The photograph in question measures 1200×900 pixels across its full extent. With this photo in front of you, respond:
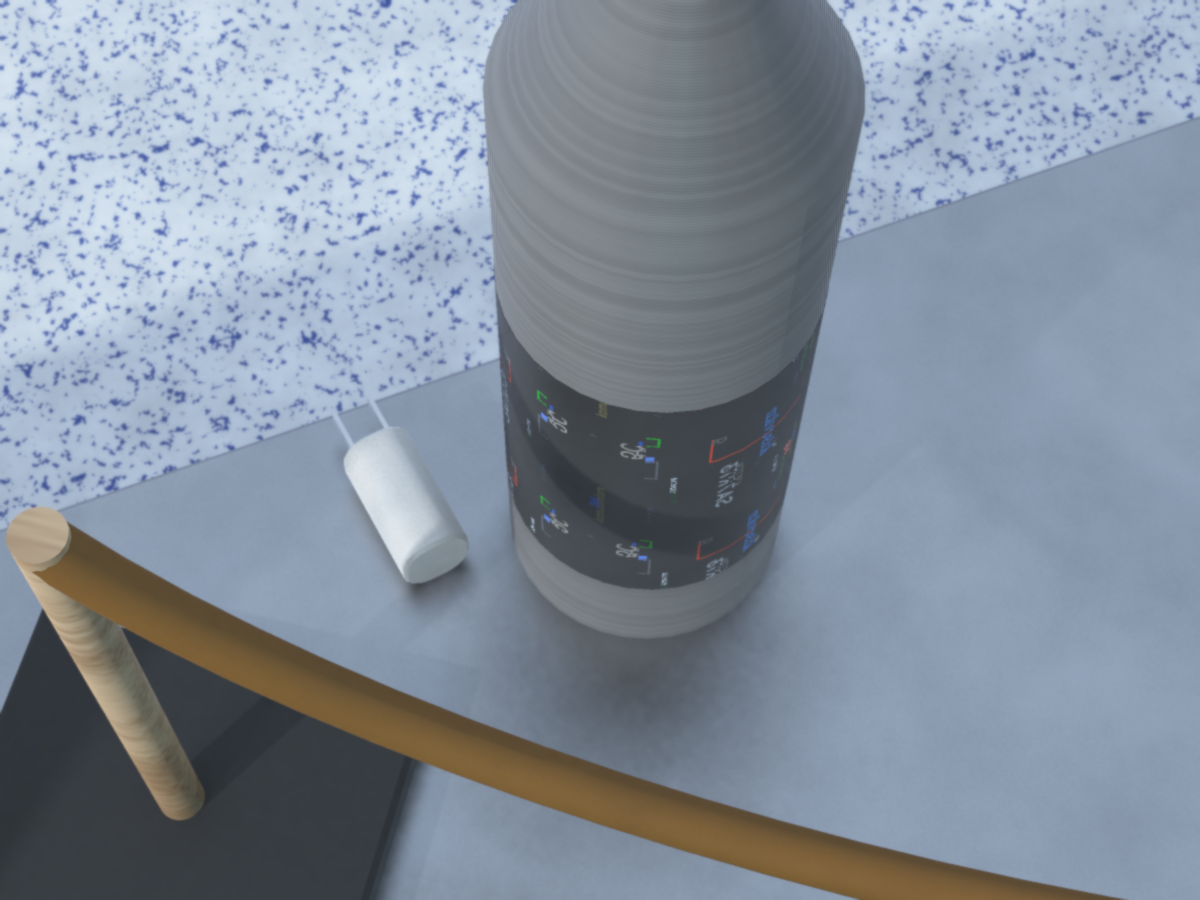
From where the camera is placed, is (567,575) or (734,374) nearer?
(734,374)

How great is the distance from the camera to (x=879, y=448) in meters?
0.707

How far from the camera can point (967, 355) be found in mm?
723

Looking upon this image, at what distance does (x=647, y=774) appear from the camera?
0.655 meters

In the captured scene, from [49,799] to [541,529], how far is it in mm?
168

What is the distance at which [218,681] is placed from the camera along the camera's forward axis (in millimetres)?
651

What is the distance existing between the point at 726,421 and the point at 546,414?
4.9 centimetres

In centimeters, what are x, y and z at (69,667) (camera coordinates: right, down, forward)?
(-16.3, 6.7, 65.3)

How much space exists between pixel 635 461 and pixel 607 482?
18mm

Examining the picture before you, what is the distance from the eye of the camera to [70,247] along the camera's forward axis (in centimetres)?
148.3

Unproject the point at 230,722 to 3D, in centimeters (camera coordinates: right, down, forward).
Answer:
(-11.2, 8.3, 64.5)

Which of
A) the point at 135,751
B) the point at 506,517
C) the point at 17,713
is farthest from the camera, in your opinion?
the point at 506,517

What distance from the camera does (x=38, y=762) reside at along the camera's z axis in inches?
25.16

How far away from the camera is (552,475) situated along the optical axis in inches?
23.38

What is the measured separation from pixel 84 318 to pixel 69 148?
0.469ft

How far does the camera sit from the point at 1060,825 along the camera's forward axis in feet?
2.130

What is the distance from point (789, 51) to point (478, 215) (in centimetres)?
105.7

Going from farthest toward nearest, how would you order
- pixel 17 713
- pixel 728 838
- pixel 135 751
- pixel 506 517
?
pixel 506 517 → pixel 17 713 → pixel 135 751 → pixel 728 838

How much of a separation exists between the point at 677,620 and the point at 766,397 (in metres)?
0.135

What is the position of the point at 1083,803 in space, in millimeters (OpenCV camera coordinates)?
(149, 109, 652)

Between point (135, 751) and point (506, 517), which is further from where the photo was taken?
point (506, 517)

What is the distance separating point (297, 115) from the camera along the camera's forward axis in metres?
1.536

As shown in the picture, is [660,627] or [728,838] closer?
[728,838]
